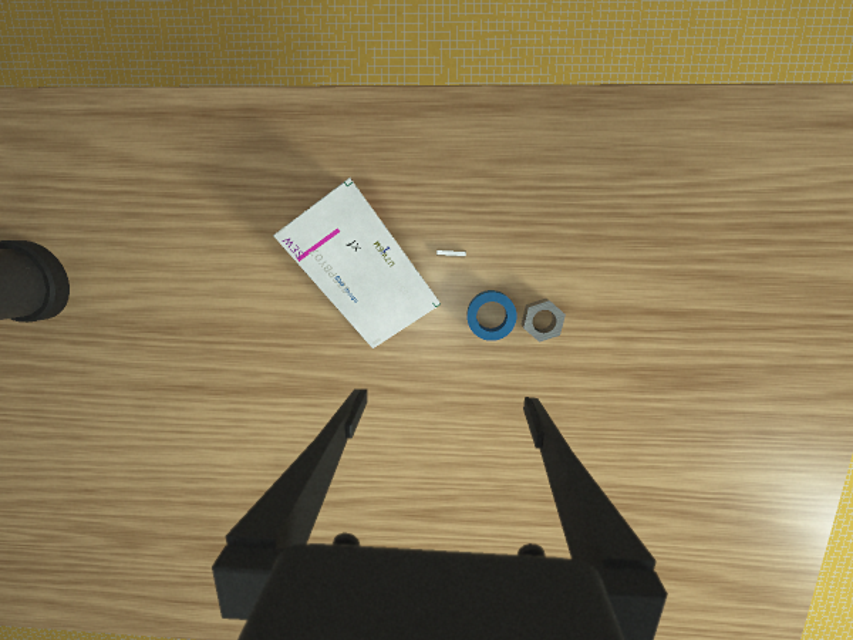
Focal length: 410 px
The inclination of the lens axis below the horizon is 78°.
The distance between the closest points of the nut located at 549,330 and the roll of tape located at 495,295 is 1 cm.
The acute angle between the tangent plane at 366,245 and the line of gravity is 72°.
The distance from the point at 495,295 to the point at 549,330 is 7 cm.
